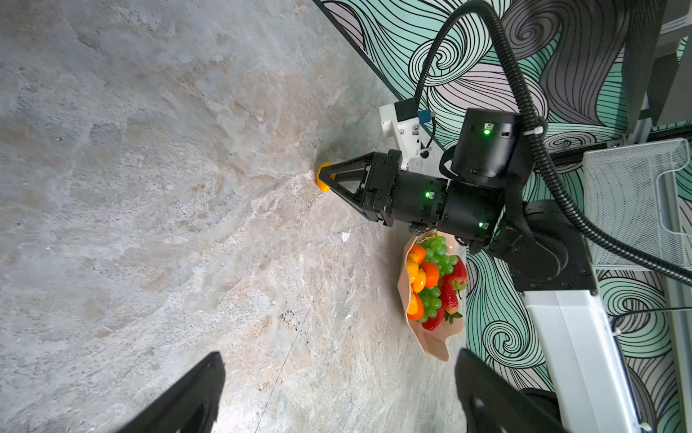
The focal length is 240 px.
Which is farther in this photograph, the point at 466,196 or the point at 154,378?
the point at 466,196

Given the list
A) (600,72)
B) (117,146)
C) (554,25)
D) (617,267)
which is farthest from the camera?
(617,267)

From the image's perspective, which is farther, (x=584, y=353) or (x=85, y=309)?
(x=584, y=353)

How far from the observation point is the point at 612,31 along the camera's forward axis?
0.396 meters

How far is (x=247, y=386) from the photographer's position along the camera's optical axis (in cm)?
25.1

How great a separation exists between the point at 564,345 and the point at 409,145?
244mm

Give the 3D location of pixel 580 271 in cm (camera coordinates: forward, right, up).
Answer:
(19.9, 19.8, -3.9)

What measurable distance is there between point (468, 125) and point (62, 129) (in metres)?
0.326

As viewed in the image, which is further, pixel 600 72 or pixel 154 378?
pixel 600 72

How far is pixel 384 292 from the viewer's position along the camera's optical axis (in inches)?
17.02

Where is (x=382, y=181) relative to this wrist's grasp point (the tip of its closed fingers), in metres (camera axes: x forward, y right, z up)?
(0.166, 0.045, 0.090)

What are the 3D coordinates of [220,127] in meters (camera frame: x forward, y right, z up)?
(0.250, -0.125, 0.091)

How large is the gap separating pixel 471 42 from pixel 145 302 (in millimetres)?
592

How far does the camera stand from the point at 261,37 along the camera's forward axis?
292 mm

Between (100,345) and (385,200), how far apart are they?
26.0 centimetres

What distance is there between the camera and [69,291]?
16.9 cm

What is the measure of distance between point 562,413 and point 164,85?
47.6 cm

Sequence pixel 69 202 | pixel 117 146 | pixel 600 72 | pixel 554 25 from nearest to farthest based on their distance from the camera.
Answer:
pixel 69 202 < pixel 117 146 < pixel 554 25 < pixel 600 72

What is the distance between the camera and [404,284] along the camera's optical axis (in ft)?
1.314

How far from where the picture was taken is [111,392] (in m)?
0.180

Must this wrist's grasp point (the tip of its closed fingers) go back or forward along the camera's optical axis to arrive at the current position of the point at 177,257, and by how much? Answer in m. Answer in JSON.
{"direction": "forward", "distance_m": 0.121}

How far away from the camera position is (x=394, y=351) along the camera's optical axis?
441 millimetres

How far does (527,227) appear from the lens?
210mm

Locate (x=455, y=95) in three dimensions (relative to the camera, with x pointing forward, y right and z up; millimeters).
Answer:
(554, 263, 270)

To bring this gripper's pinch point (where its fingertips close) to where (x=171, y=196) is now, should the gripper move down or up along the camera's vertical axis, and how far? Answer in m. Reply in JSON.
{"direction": "up", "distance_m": 0.071}

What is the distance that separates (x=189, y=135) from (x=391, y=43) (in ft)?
1.324

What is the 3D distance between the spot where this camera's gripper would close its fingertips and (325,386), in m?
0.278
